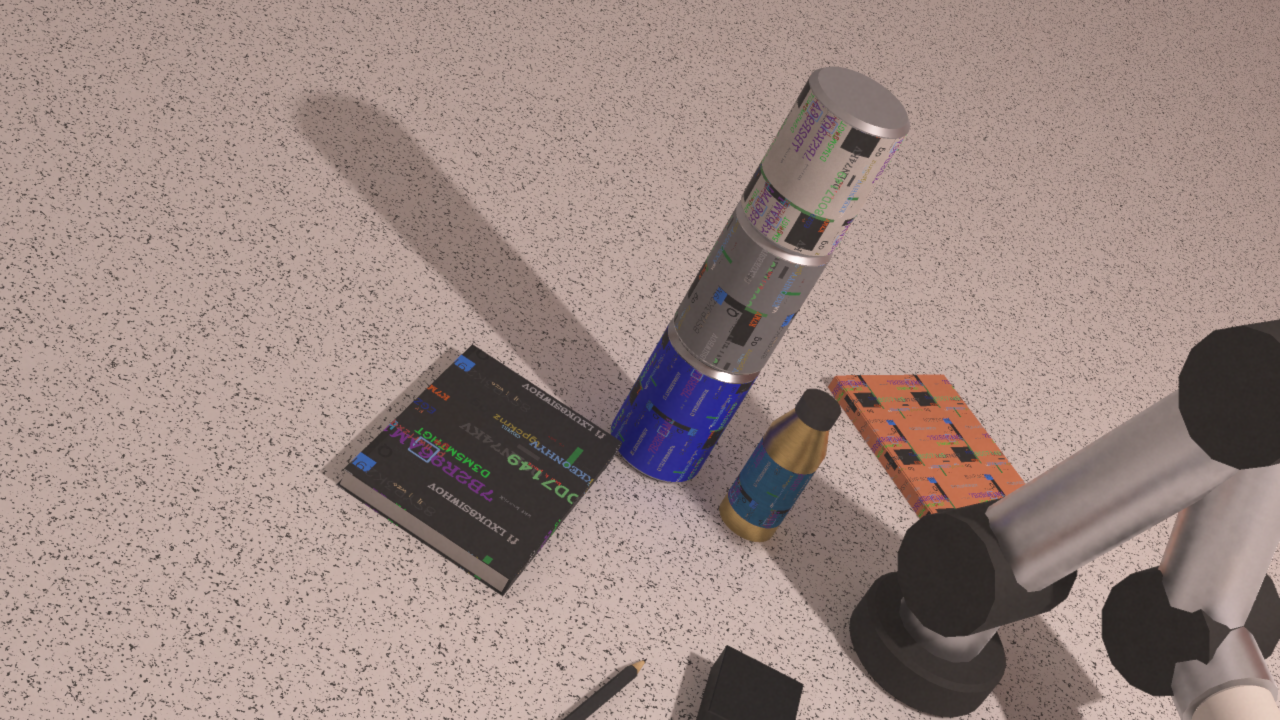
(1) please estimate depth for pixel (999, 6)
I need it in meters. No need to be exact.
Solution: The distance between the lens and pixel (999, 6) is 2.5 m.
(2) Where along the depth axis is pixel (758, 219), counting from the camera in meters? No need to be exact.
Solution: Relative to the camera, pixel (758, 219) sits at a depth of 1.3 m.
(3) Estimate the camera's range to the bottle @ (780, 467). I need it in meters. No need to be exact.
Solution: Looking through the camera, the bottle @ (780, 467) is about 1.4 m away.
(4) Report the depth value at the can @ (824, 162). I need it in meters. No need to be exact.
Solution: The depth at the can @ (824, 162) is 1.3 m.
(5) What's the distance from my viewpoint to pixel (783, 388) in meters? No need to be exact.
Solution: The distance from the camera to pixel (783, 388) is 1.6 m.
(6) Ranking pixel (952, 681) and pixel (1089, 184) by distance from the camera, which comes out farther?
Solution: Of pixel (952, 681) and pixel (1089, 184), the one sitting further away is pixel (1089, 184).
